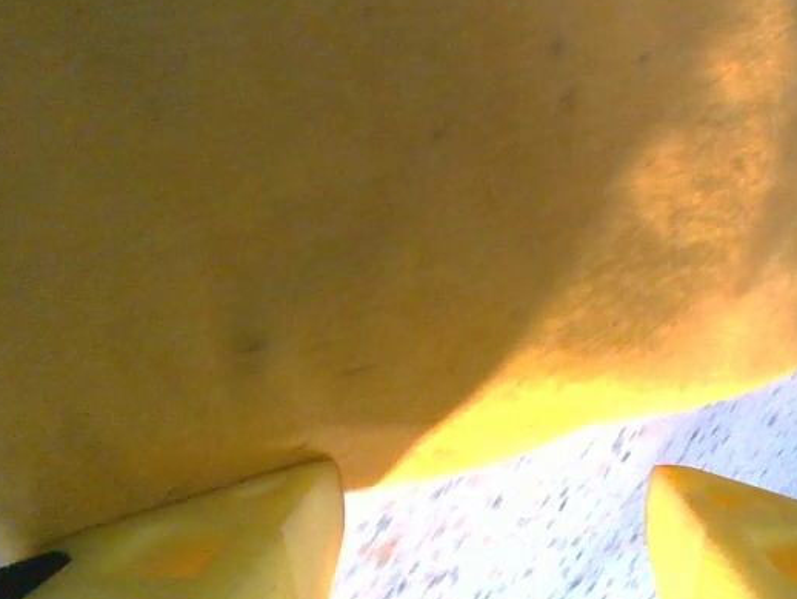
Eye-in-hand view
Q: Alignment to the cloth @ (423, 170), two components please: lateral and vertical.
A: Left 0.9 centimetres / up 4.9 centimetres.
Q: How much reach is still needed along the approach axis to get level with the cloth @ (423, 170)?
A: 0.9 centimetres.
